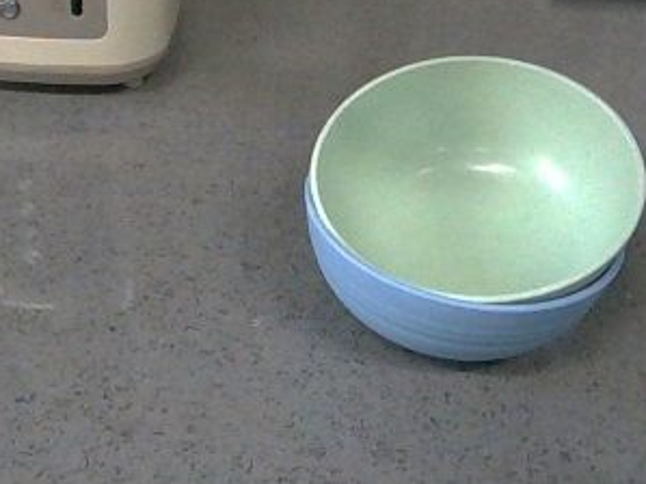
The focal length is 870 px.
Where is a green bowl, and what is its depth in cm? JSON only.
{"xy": [474, 176], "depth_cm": 41.6}
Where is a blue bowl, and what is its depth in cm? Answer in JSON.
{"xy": [431, 323], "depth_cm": 33.1}
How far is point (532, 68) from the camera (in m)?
0.382
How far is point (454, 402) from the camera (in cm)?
34.2
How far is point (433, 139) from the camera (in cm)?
41.3
